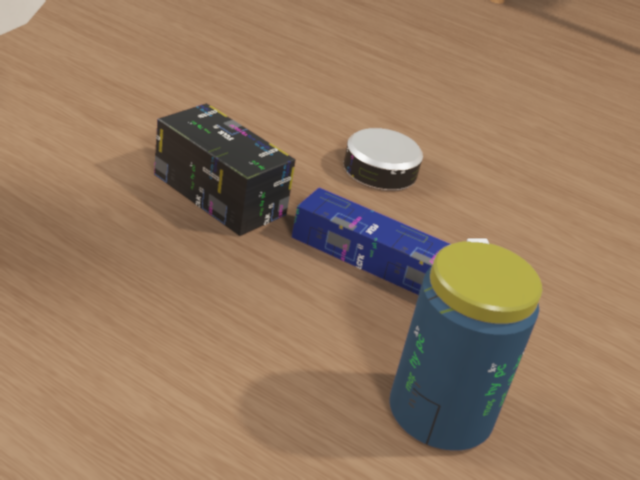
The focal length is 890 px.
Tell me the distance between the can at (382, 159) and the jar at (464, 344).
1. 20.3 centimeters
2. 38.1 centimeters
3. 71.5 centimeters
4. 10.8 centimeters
2.
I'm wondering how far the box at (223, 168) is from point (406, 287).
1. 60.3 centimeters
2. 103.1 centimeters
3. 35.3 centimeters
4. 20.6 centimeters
4.
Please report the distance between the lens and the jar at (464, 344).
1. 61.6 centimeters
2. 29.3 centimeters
1.
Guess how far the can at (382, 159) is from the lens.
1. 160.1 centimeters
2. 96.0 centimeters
2.
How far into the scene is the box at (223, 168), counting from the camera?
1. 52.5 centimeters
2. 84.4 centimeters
2.
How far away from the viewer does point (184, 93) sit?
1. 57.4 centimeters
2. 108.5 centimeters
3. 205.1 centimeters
2.
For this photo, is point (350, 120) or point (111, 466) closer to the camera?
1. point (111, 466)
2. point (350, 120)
1.
